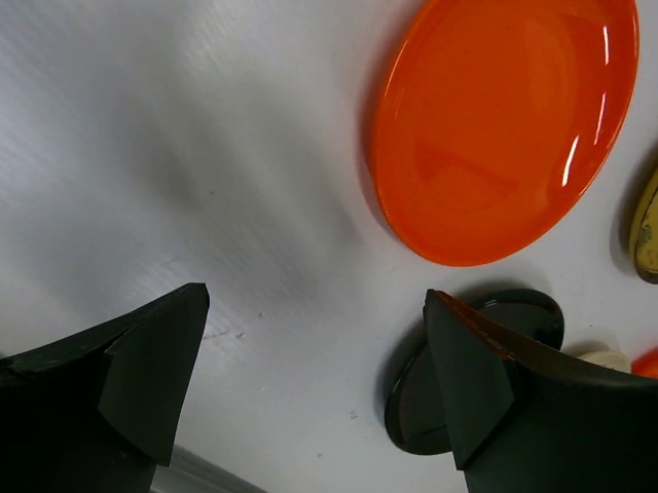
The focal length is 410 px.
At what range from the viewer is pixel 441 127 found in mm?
194

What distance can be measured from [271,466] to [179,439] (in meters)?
0.07

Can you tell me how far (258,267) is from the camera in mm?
196

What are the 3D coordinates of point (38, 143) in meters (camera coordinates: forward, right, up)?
(0.140, -0.102, 0.038)

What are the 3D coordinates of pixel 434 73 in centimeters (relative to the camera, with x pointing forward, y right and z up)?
(17.9, 4.7, 7.9)

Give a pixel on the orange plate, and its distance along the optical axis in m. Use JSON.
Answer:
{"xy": [504, 123], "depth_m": 0.206}

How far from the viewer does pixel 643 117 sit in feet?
0.81

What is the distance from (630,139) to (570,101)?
0.07m

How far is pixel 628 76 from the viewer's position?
20.6cm

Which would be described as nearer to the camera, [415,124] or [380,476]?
[415,124]

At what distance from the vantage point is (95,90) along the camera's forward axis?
0.14 m

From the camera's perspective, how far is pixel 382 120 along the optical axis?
0.17 metres

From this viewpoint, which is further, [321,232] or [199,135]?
[321,232]

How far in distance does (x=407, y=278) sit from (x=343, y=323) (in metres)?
0.04

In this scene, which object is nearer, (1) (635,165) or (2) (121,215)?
(2) (121,215)

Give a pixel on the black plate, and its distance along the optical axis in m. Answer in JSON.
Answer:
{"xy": [411, 395], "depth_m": 0.273}

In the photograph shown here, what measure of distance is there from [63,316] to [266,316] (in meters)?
0.09

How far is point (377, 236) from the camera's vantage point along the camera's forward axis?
21.3 cm

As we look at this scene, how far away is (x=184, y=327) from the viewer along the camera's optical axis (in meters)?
0.13
